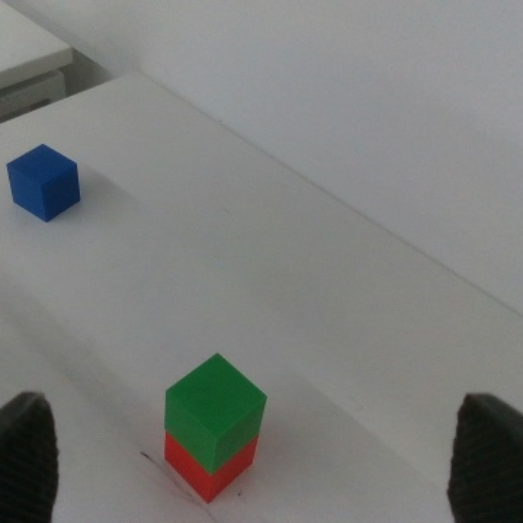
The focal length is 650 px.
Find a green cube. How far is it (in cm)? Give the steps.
Position in the image: (215, 401)
Endpoints: (180, 444), (246, 377)
Size in pixels = √((246 − 180)² + (444 − 377)²) = 94 px
Real size ≈ 6.7 cm
Depth = focal length × real size ÷ size in pixels = 650 × 6.7 ÷ 94 = 46.3 cm
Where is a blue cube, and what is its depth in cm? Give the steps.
Position in the image: (41, 172)
Endpoints: (13, 200), (76, 164)
Size in pixels = √((76 − 13)² + (200 − 164)²) = 73 px
Real size ≈ 8.0 cm
Depth = focal length × real size ÷ size in pixels = 650 × 8.0 ÷ 73 = 71.2 cm
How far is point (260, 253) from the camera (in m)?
0.686
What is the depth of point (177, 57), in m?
0.863
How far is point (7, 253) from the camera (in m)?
0.654
